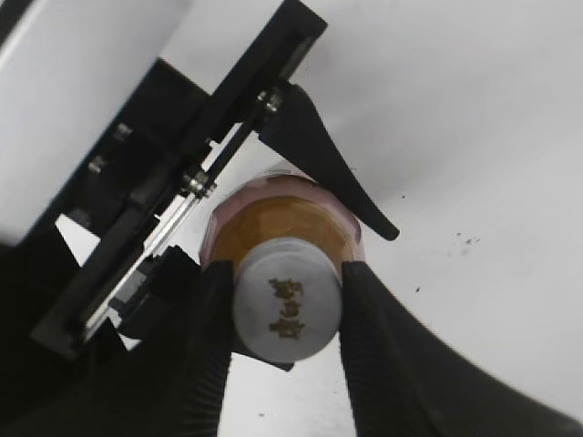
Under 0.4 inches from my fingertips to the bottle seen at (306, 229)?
no
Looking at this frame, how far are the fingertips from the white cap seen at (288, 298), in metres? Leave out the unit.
0.011
